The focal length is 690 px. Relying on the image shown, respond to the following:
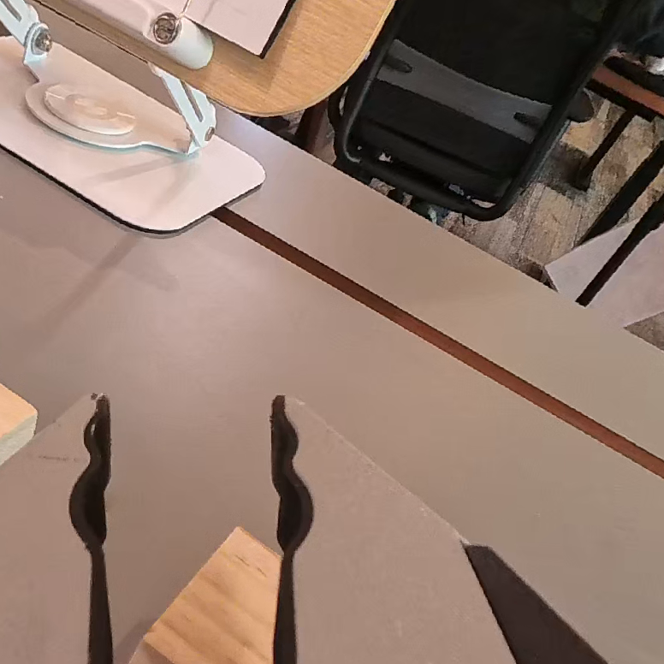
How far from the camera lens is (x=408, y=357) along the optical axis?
42.3cm

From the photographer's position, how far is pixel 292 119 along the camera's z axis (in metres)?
3.014

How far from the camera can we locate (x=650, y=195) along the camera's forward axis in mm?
4159

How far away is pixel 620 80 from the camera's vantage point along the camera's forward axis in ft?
6.812

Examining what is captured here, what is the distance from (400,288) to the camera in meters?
0.487

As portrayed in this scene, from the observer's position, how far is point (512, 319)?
52.3 cm
